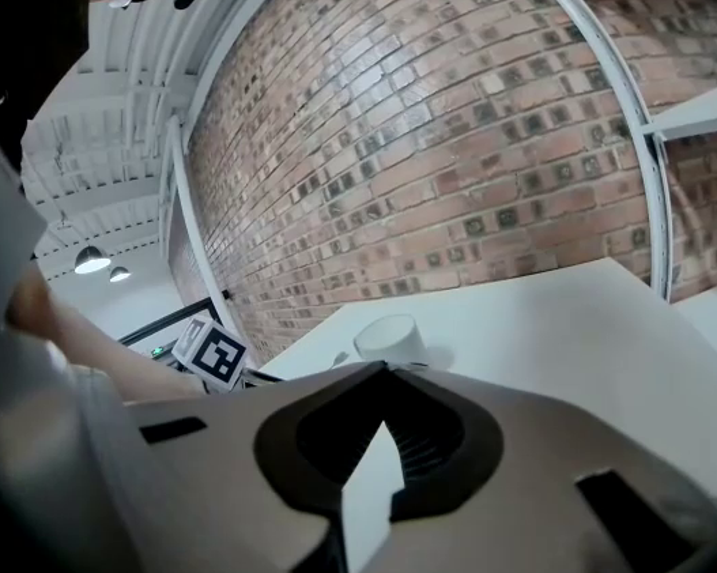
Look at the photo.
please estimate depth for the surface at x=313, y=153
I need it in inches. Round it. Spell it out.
twenty-four inches
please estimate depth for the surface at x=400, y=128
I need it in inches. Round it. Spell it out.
seventeen inches
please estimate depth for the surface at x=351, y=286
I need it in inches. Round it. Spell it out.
twenty-nine inches
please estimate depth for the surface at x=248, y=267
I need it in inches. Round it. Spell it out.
forty-eight inches
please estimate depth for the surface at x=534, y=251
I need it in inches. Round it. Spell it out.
fourteen inches
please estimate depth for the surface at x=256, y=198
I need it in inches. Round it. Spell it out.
thirty-six inches
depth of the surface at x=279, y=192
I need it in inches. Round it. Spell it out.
thirty-one inches
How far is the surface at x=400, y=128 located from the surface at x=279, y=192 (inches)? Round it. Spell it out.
twenty-three inches
